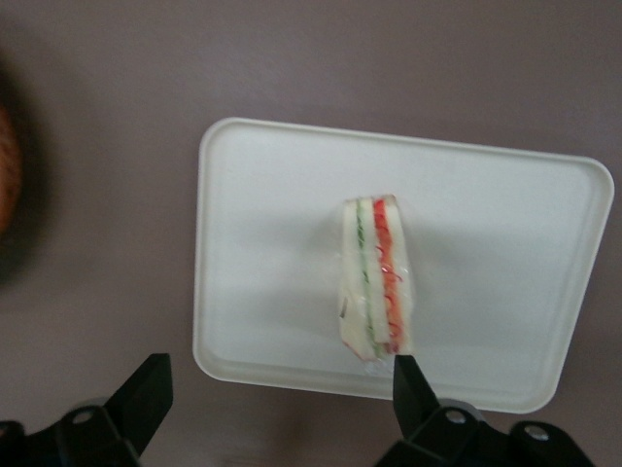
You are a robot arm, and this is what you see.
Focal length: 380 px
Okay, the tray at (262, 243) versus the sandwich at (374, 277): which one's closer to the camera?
the sandwich

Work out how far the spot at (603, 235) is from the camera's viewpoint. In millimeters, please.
357 mm

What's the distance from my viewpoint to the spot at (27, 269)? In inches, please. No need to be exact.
15 in

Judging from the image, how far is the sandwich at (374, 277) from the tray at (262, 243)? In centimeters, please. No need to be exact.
12 cm

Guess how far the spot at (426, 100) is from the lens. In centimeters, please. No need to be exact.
34 cm

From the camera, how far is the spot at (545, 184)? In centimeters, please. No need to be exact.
35 cm

